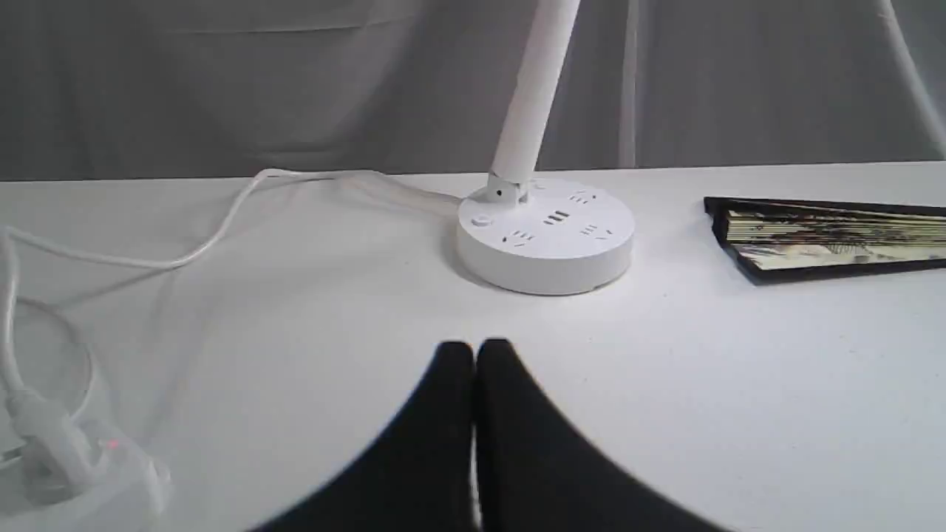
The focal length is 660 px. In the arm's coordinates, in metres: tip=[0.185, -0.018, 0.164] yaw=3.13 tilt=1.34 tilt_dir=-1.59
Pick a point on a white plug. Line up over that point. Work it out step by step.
White plug: pixel (51, 451)
Going straight down, the gripper lands: below the picture
Error right in the picture: about -0.178 m
Error up in the picture: about 0.107 m
Picture right, in the arm's axes = (cos(yaw), sin(yaw)) = (cos(3.13), sin(3.13)) = (-1.000, 0.012)
Picture up, in the arm's axes = (-sin(yaw), cos(yaw)) = (-0.012, -1.000)
Move = error right * picture right + error up * picture up = -0.178 * (-1.000, 0.012) + 0.107 * (-0.012, -1.000) = (0.177, -0.109) m
Target = tip + move = (0.185, -0.018) + (0.177, -0.109) = (0.362, -0.127) m
Length of the move = sqrt(0.177^2 + (-0.109)^2) = 0.208 m
Already lined up (within 0.02 m)? 0.208 >= 0.02, so no
